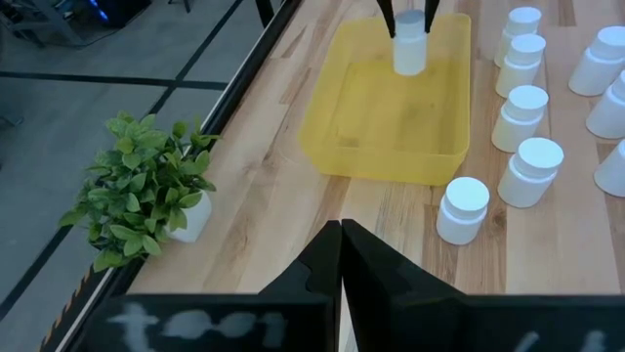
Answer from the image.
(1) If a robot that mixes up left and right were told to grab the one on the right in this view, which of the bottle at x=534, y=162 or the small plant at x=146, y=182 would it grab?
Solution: the small plant
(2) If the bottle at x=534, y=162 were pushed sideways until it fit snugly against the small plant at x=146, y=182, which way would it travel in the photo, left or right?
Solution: left
